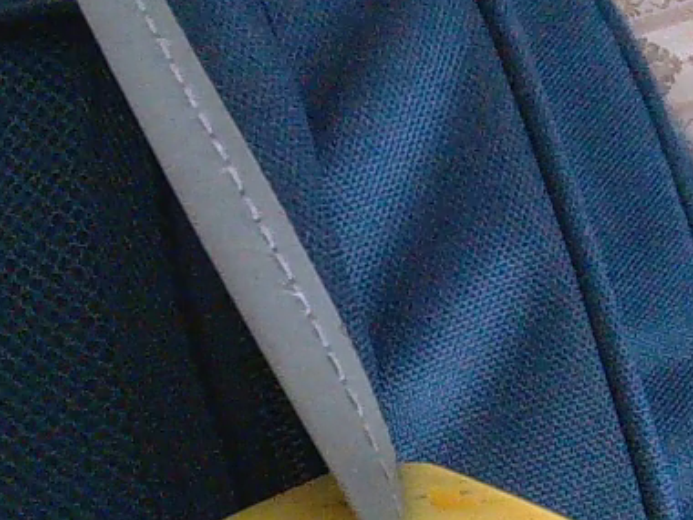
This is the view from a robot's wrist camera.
Which is farther away in this picture, point x=409, y=234 or point x=155, y=19? Reply in plain English.
In terms of distance to the camera, between point x=409, y=234 and point x=155, y=19 the larger belongs to point x=409, y=234.

If you stretched a string from point x=409, y=234 straight to point x=155, y=19, how long would it be? (Unit: centimetres) No need to be exact. Reply in plain English.
Point x=409, y=234 and point x=155, y=19 sit about 6 centimetres from each other.

Which is further off, point x=17, y=287 or point x=522, y=84? Reply in plain English.
Of point x=17, y=287 and point x=522, y=84, the more remote from the camera is point x=522, y=84.

Tell me if point x=274, y=245 is farther away than point x=387, y=254.
no

Depth estimate for point x=155, y=119, please. (Unit: centimetres) No need to be exact. Reply in plain English.
The camera is separated from point x=155, y=119 by 7 centimetres.

What's the length of the vector from point x=155, y=119 to point x=17, y=287? (Unit: centimetres) No need to be exact. Reply in plain English.
The actual distance between point x=155, y=119 and point x=17, y=287 is close to 3 centimetres.

